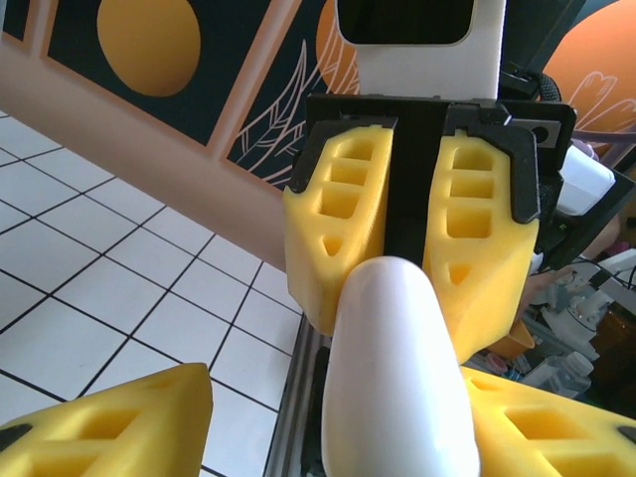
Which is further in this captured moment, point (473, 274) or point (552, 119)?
point (552, 119)

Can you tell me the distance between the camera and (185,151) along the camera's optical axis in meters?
0.72

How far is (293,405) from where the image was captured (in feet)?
1.64

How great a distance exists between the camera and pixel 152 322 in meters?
0.49

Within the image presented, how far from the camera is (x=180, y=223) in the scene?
26.96 inches

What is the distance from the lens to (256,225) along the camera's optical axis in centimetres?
77.4

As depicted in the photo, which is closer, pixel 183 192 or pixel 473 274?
pixel 473 274

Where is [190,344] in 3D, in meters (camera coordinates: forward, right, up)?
(0.491, -0.157, -0.130)

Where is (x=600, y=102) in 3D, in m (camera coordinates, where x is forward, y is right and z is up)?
(0.624, 0.457, 0.221)

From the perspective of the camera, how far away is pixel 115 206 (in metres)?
0.63

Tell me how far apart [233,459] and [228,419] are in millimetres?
44

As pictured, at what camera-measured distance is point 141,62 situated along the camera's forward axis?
0.67 m

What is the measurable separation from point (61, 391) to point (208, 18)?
56.8cm

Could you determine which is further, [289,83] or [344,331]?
[289,83]

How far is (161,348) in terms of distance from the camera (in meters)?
0.47

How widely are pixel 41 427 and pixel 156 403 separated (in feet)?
0.06

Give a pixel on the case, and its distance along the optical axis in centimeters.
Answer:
(397, 378), 5.5 centimeters

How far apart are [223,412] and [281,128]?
467 millimetres
